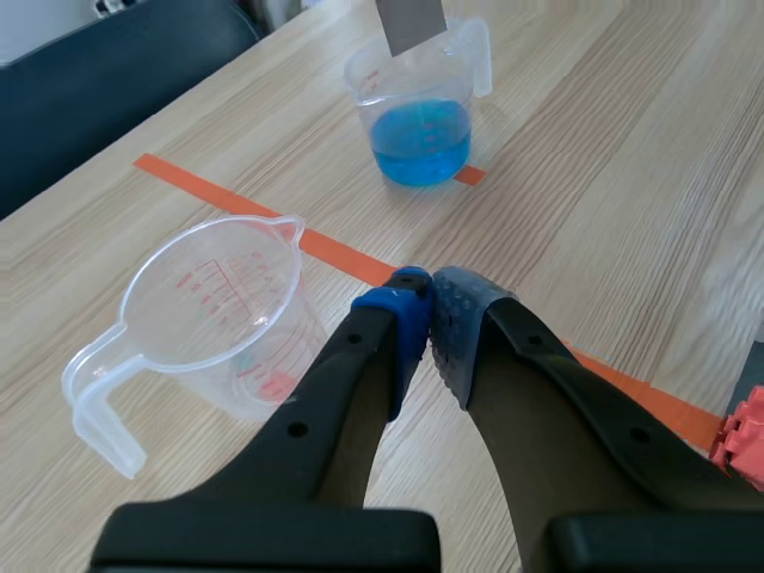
width (the blue liquid at pixel column 420, row 137) (centimetres)	7.3
more remote of the orange-red strip at pixel column 696, row 424 and the blue liquid at pixel column 420, row 137	blue liquid
